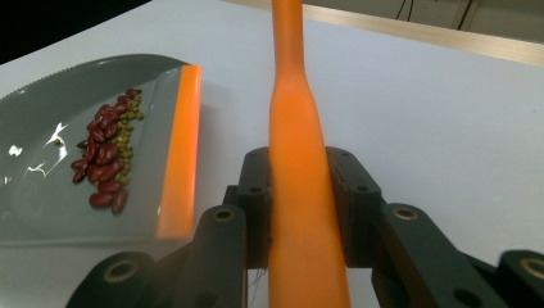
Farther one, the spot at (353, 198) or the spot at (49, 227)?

the spot at (49, 227)

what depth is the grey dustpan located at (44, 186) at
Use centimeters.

around 21.0cm

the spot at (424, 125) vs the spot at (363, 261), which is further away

the spot at (424, 125)

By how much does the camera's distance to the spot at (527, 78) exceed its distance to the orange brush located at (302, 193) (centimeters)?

around 17.8cm

